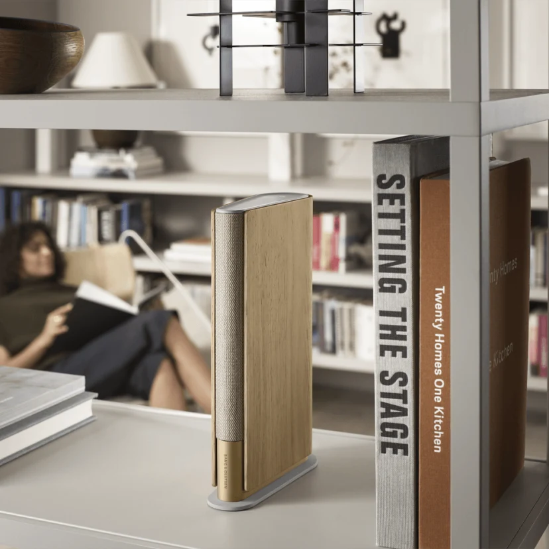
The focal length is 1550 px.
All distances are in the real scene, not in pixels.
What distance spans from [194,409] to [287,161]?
1410 millimetres

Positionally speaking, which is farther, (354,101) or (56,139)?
(56,139)

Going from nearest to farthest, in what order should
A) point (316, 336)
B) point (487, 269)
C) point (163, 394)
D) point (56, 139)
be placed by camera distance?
point (487, 269) → point (163, 394) → point (316, 336) → point (56, 139)

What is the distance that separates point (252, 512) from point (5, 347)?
16.0 ft

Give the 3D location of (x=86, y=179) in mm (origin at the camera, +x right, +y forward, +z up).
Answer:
(-843, 6936, 427)

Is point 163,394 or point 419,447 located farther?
point 163,394

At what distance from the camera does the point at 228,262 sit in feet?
4.50

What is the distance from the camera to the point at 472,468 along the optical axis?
1126mm

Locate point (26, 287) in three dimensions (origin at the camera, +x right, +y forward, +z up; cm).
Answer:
(-108, 676, -6)

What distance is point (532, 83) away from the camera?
6.08 metres

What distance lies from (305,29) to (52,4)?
684cm

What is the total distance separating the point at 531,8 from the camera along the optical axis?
605 cm

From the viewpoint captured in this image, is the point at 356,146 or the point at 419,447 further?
the point at 356,146

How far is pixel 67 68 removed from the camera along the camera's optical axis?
1.59 meters

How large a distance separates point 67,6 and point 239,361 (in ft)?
22.2

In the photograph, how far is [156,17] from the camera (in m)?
7.27

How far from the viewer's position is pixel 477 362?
1096 mm

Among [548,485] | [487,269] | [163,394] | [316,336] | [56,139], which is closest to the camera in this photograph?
[487,269]

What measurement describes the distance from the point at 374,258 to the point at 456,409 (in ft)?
0.52

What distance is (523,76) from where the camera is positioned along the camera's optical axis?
6.09 meters

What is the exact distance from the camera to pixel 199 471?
1.63m

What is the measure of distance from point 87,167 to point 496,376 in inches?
225

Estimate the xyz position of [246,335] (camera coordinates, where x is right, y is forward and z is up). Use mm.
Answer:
(-25, 1405, -56)
